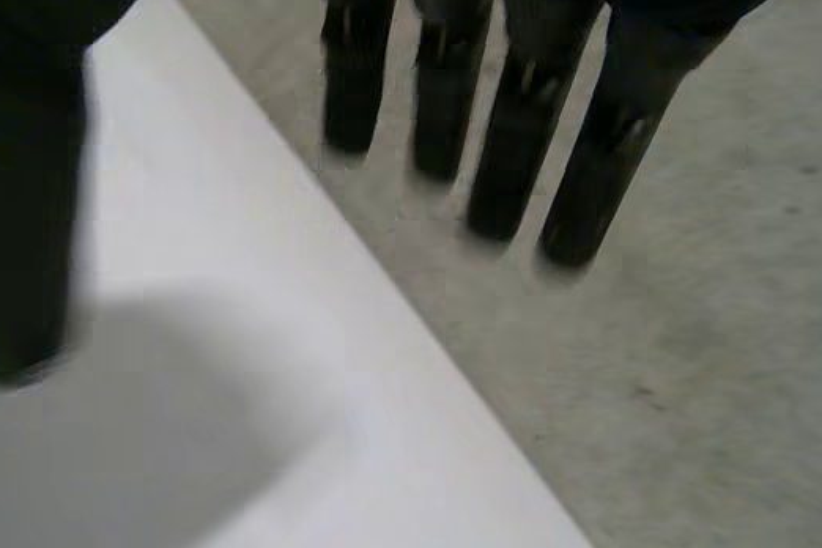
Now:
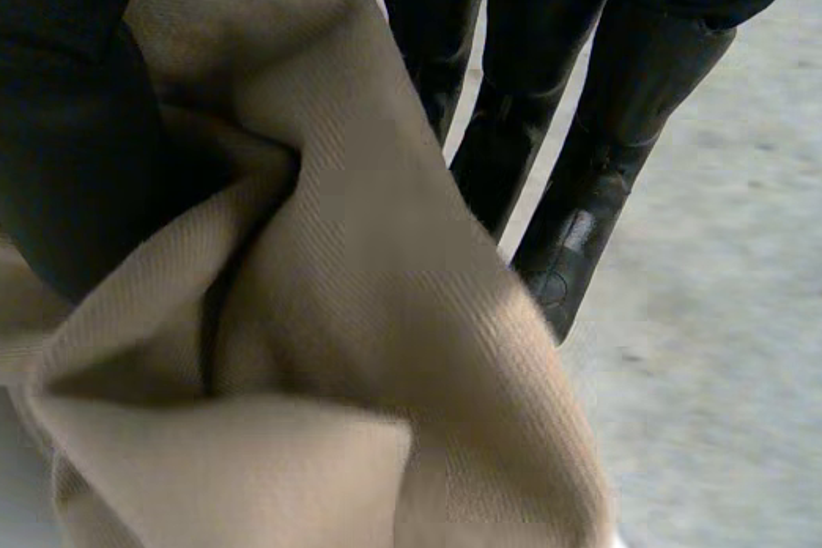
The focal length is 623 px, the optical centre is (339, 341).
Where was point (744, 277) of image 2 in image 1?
[772, 312]
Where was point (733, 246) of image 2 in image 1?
[762, 277]
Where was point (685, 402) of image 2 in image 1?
[700, 441]
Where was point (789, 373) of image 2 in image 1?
[814, 417]
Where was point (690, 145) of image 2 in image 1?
[723, 164]
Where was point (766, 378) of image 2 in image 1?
[788, 420]
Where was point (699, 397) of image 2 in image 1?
[716, 436]
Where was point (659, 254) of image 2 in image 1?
[681, 281]
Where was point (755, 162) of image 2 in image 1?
[793, 187]
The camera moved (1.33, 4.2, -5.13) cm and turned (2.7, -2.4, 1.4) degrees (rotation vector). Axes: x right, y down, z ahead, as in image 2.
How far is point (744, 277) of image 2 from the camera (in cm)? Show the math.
Same point in image 1: (772, 312)
Lens distortion: small
Without the rotation = (772, 312) rotated by (-2.7, 2.4, -1.4) degrees = (811, 330)
Parallax in x = 811 - 744 = 67 px
Pixels from centre = 811 - 339 = 472 px
Depth = (focal length × move right - pixels from centre × move ahead) / parallax = (623 × 1.33 - 472 × (-5.13)) / 67 = (828.59 - (-2421.36)) / 67 = 3249.95 / 67 = 48.5 cm
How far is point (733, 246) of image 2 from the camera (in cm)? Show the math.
Same point in image 1: (762, 277)
Lens distortion: small
Without the rotation = (762, 277) rotated by (-2.7, 2.4, -1.4) degrees = (798, 294)
Parallax in x = 798 - 733 = 65 px
Pixels from centre = 798 - 339 = 459 px
Depth = (focal length × move right - pixels from centre × move ahead) / parallax = (623 × 1.33 - 459 × (-5.13)) / 65 = (828.59 - (-2354.67)) / 65 = 3183.26 / 65 = 49.0 cm
